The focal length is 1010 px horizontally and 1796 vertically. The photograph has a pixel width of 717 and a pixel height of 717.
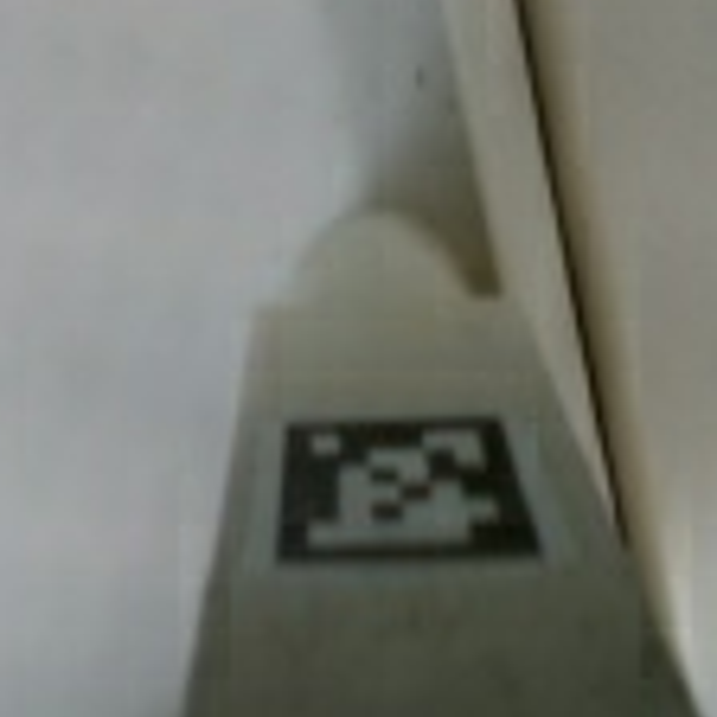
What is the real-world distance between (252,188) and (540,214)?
4.2 cm

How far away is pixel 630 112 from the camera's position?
11.7 cm

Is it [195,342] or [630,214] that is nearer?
[630,214]

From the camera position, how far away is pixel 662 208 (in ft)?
0.388

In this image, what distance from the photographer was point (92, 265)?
143 millimetres

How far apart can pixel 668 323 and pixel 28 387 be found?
3.46 inches

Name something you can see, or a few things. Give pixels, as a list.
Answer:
- leg [400, 662]

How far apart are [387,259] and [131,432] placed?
40mm

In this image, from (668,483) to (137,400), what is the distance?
0.240 ft

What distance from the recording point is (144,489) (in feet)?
0.483

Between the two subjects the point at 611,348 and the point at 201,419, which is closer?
the point at 611,348

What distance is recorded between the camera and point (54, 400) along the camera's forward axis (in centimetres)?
14.5

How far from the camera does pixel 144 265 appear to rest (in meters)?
0.143

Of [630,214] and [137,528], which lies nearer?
[630,214]

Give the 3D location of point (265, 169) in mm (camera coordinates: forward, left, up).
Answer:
(142, 13, 15)

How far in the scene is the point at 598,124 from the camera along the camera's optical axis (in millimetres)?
117

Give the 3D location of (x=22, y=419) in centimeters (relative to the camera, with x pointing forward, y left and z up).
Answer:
(14.6, 4.9, -0.5)

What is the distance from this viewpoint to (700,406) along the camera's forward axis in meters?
0.121
